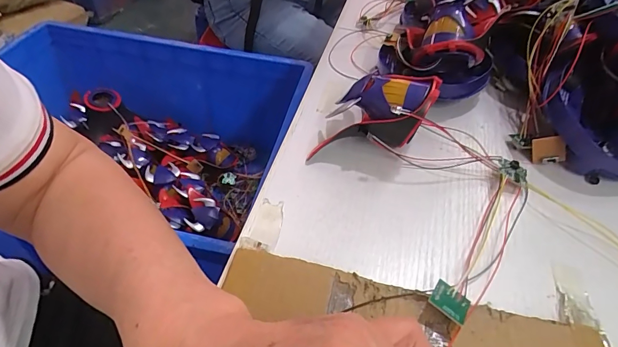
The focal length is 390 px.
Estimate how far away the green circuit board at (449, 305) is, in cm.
23.0
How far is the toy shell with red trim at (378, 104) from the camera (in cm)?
32.2
